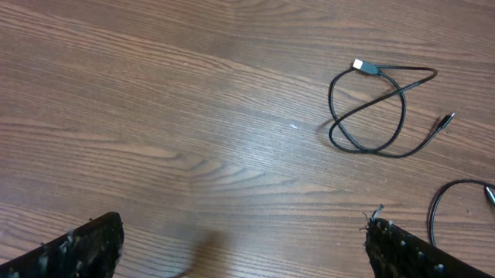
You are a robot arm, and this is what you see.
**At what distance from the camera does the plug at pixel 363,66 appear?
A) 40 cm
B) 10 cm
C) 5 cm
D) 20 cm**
A

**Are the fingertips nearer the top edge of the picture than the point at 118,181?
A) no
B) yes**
A

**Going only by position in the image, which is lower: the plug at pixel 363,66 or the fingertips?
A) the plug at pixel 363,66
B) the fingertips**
B

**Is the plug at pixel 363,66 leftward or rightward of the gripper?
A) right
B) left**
A

